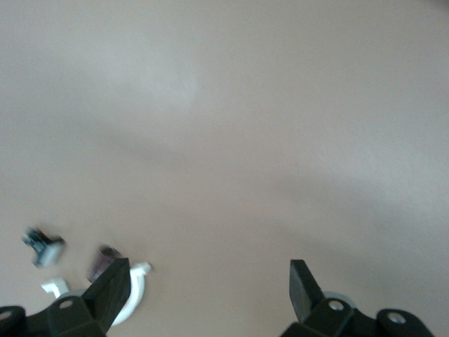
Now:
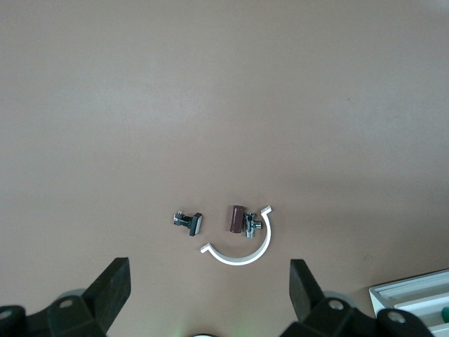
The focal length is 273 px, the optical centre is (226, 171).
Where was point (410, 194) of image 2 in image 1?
hidden
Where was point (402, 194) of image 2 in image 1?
hidden
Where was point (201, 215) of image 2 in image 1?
[64, 242]
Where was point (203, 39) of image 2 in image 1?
[128, 14]
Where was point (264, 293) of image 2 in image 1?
out of view
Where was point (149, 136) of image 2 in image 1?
[25, 119]
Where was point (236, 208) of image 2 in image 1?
[104, 250]
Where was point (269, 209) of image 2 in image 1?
[144, 268]
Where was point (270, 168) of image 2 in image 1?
[165, 217]
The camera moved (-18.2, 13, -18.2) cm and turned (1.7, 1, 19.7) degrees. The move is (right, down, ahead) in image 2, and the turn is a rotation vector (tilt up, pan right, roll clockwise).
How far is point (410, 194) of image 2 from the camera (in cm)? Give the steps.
Same point in image 1: hidden, so can't triangulate
Depth by eye ≈ 63.8 cm
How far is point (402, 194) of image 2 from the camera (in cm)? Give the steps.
Same point in image 1: hidden, so can't triangulate
Depth by eye ≈ 63.9 cm
